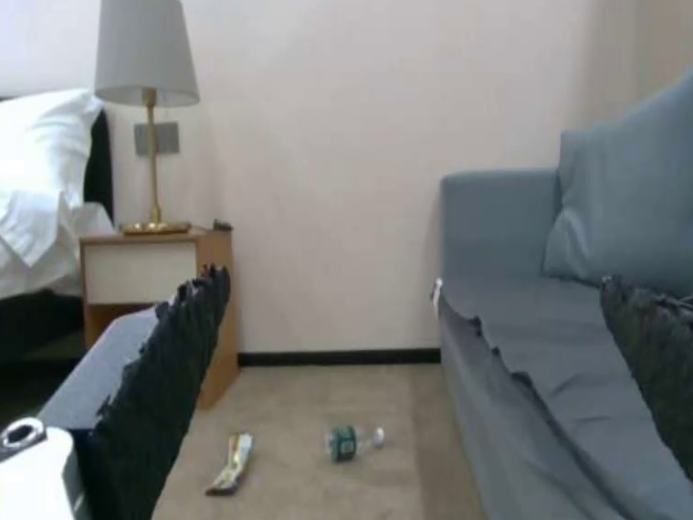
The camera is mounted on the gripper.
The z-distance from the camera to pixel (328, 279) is 1.84 metres.
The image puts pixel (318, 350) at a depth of 1.86 metres.
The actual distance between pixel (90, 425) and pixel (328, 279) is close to 1.77 metres.
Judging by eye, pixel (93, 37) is 1.86 metres from the camera.
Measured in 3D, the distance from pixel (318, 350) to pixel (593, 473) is 1.50 metres.
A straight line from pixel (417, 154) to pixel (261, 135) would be 0.63 metres long.
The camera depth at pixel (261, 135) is 1.83 metres.
